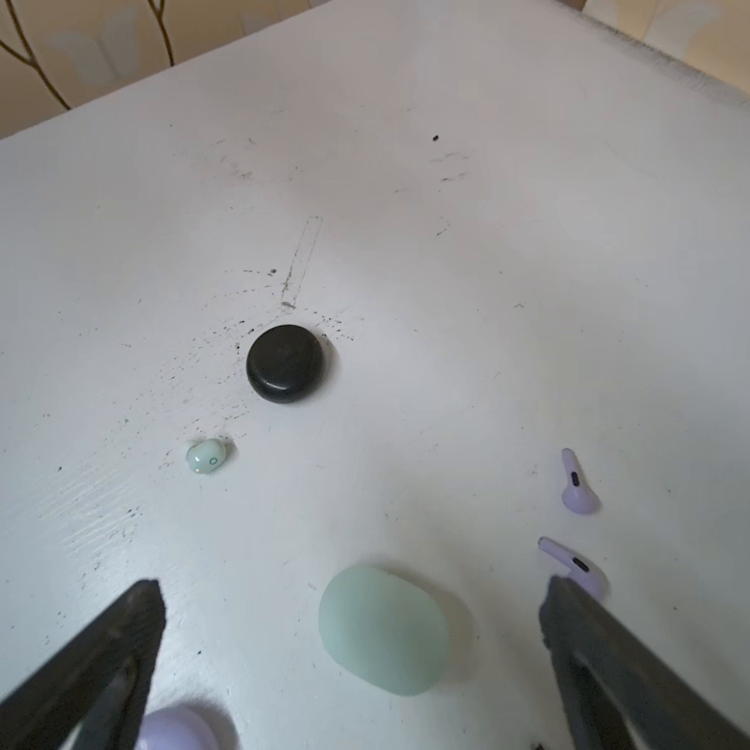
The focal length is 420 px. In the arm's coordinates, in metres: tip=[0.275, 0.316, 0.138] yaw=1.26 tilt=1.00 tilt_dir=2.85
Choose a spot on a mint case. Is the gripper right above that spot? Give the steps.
Mint case: pixel (380, 627)
Where the gripper would land: (360, 615)
Error right in the image: about 0.010 m
Error up in the image: about -0.004 m
Image right, in the arm's axes = (cos(yaw), sin(yaw)) = (cos(1.26), sin(1.26)) = (0.306, 0.952)
Image up, in the arm's axes = (-sin(yaw), cos(yaw)) = (-0.952, 0.306)
Move = error right * image right + error up * image up = 0.010 * (0.306, 0.952) + (-0.004) * (-0.952, 0.306) = (0.007, 0.008) m
New position = tip + move = (0.275, 0.316) + (0.007, 0.008) = (0.282, 0.324) m
Distance to move = sqrt(0.007^2 + 0.008^2) = 0.011 m
Lined up (within 0.02 m)? 0.011 < 0.02, so yes
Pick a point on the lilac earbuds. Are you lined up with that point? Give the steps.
Lilac earbuds: pixel (580, 486)
Where the gripper would land: (360, 615)
Error right in the image: about 0.115 m
Error up in the image: about 0.053 m
Image right, in the arm's axes = (cos(yaw), sin(yaw)) = (cos(1.26), sin(1.26)) = (0.306, 0.952)
Image up, in the arm's axes = (-sin(yaw), cos(yaw)) = (-0.952, 0.306)
Move = error right * image right + error up * image up = 0.115 * (0.306, 0.952) + 0.053 * (-0.952, 0.306) = (-0.015, 0.126) m
New position = tip + move = (0.275, 0.316) + (-0.015, 0.126) = (0.260, 0.442) m
Distance to move = sqrt((-0.015)^2 + 0.126^2) = 0.127 m
Lined up (within 0.02 m)? 0.127 >= 0.02, so no
